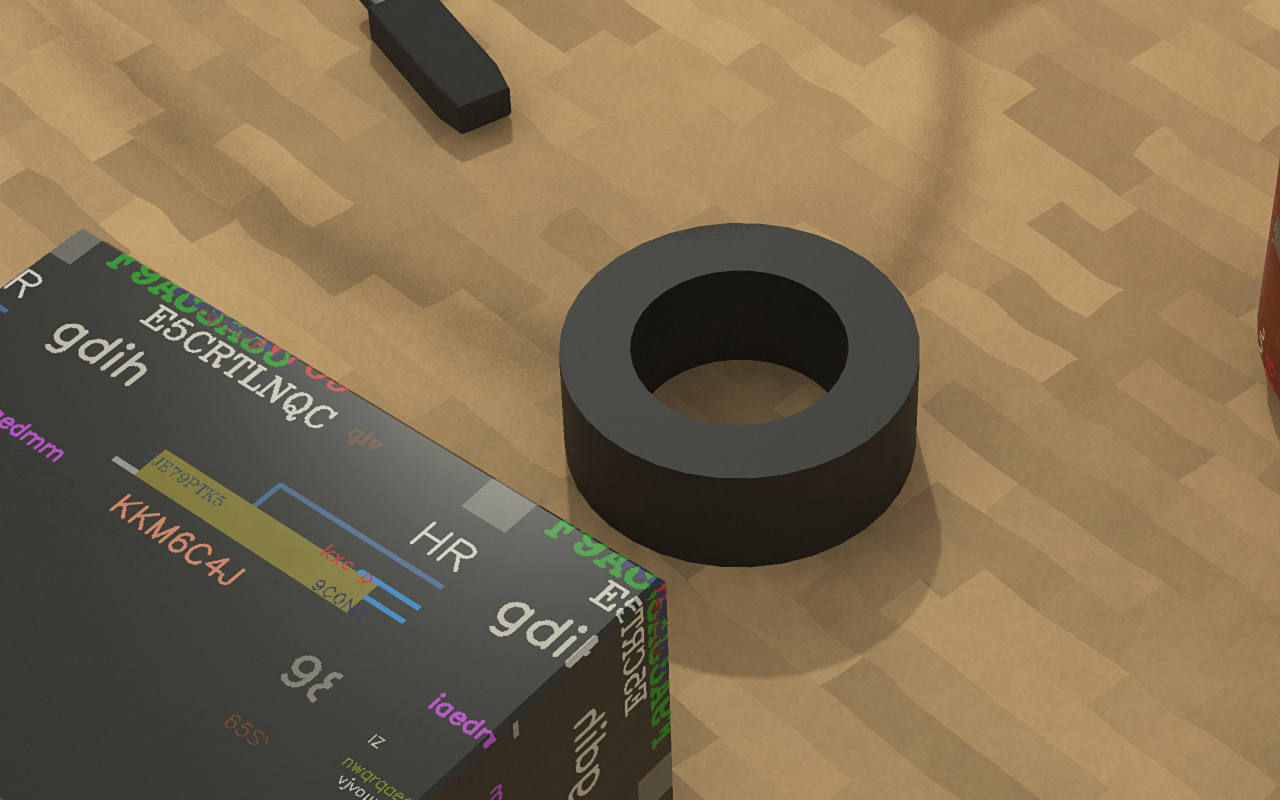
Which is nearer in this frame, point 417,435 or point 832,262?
point 417,435

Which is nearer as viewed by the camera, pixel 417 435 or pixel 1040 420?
pixel 417 435

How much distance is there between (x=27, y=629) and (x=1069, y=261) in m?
0.199

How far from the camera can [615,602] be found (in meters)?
0.413

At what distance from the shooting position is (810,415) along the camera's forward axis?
0.496m

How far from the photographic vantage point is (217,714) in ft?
1.320

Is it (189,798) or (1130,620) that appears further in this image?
(1130,620)

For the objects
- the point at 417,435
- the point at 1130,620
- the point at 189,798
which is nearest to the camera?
the point at 189,798

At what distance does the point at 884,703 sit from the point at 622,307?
7.3 cm

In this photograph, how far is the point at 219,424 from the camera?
43.5cm

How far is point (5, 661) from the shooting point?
409 mm

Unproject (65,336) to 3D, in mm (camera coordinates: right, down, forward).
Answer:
(-74, -8, 447)

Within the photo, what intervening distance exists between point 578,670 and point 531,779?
0.049ft

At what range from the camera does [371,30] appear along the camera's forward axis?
0.583 metres

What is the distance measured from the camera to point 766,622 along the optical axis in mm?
494

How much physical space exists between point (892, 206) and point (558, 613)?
0.528 ft

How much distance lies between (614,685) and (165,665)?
0.054 metres

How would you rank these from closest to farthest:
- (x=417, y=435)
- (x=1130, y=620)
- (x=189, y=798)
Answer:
(x=189, y=798)
(x=417, y=435)
(x=1130, y=620)

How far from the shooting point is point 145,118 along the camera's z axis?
22.58 inches

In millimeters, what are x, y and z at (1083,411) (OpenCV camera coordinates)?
(67, 2, 521)

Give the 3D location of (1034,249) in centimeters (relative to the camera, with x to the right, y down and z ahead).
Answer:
(6.2, -2.4, 54.6)

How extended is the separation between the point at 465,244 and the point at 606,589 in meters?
0.146

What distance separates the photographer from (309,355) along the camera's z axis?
1.751ft
